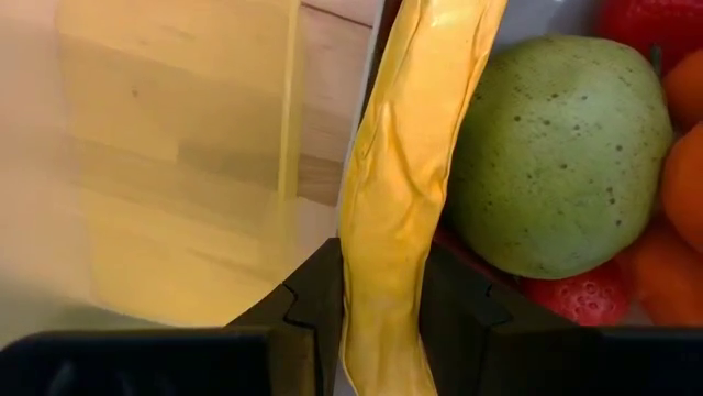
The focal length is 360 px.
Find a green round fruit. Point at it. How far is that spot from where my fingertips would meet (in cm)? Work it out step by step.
Where the fingertips would meet: pixel (384, 257), depth ≈ 10.9 cm
Green round fruit: pixel (555, 149), depth ≈ 9.1 cm
Ahead = object depth − fingertip depth = 9.1 − 10.9 = -1.8 cm
Right of the fingertips ≈ 4.2 cm
Down from the fingertips ≈ -3.0 cm
Total distance = √(ahead² + right² + down²) = √((-1.8)² + 4.2² + (-3.0)²) = 5.5 cm
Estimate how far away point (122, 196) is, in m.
0.177
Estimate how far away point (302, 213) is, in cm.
17.7
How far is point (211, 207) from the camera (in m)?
0.177
